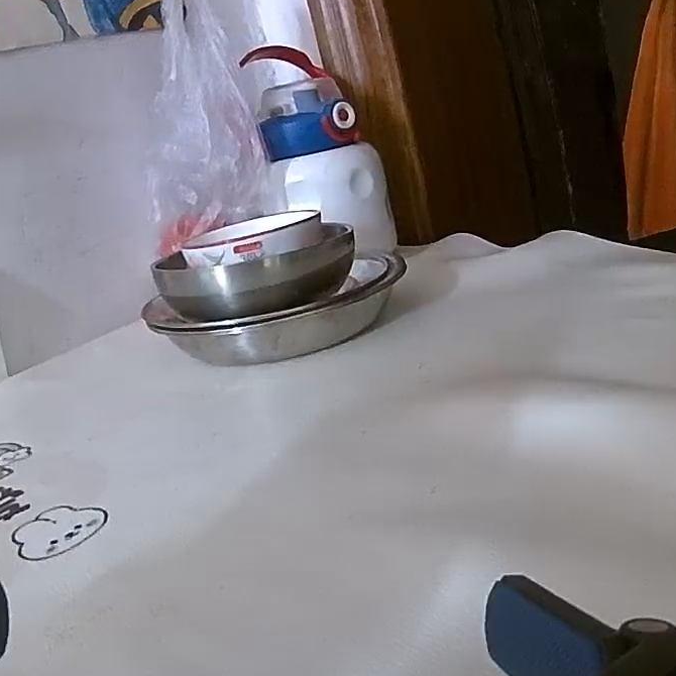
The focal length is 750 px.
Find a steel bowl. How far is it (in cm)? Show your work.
Pixel: (274, 285)
Endpoints: (161, 295), (354, 258)
Size in the image = sqrt((354 - 161)^2 + (295 - 258)^2) = 197 px
Real size: about 11.7 cm
Distance from the camera = focal length * real size / size in the image = 750 * 11.7 / 197 = 44.5 cm
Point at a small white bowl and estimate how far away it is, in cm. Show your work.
Pixel: (274, 234)
Endpoints: (183, 256), (322, 224)
Size in the image = sqrt((322 - 183)^2 + (256 - 224)^2) = 143 px
Real size: about 8.5 cm
Distance from the camera = focal length * real size / size in the image = 750 * 8.5 / 143 = 44.6 cm
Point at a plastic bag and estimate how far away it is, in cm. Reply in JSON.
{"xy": [207, 165], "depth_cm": 53.7}
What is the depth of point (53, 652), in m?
0.220
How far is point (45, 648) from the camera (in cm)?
22.2
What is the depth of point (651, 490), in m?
0.219
